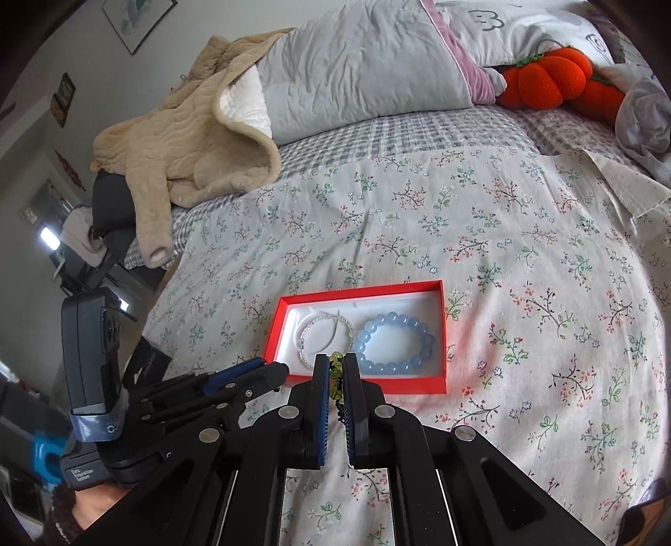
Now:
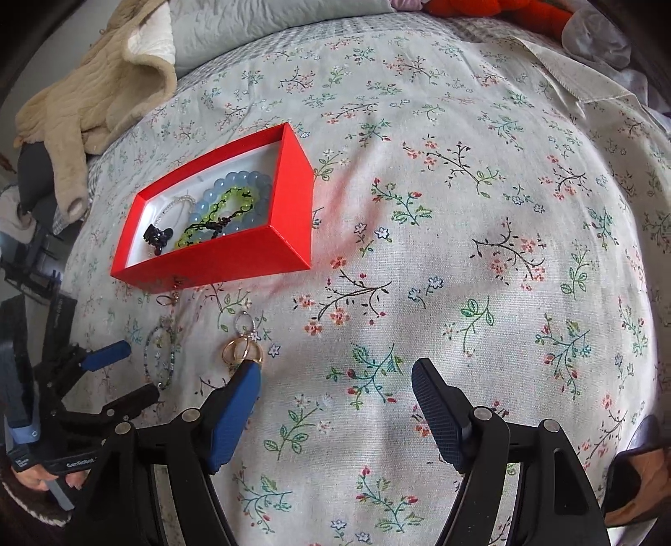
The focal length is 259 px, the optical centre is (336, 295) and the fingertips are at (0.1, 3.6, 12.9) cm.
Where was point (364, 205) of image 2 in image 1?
[484, 346]
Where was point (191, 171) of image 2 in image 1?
[344, 295]
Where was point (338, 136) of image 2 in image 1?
[461, 276]
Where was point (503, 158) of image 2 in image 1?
[576, 300]
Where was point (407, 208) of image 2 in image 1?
[513, 351]
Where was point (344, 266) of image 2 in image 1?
[472, 395]
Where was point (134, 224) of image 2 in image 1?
[280, 324]
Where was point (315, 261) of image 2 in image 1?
[449, 387]
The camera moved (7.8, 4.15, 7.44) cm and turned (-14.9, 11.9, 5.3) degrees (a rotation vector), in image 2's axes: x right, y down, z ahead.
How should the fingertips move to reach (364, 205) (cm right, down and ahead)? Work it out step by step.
In image 1: (484, 346)
Lens distortion: too large to triangulate
Depth by eye ≈ 17.9 cm
Right of the camera ≈ 2.0 cm
Down from the camera ≈ -6.5 cm
From the fingertips = (right, down, depth) - fingertips = (2.0, -6.5, 17.9) - (0.1, 3.6, 12.9) = (1.9, -10.1, 5.0) cm
Between the fingers? no
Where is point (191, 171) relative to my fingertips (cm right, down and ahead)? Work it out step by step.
In image 1: (344, 295)
Lens distortion: too large to triangulate
Depth by eye ≈ 18.1 cm
Right of the camera ≈ -12.7 cm
Down from the camera ≈ -10.8 cm
From the fingertips = (right, down, depth) - fingertips = (-12.7, -10.8, 18.1) - (0.1, 3.6, 12.9) = (-12.8, -14.4, 5.2) cm
Between the fingers? no
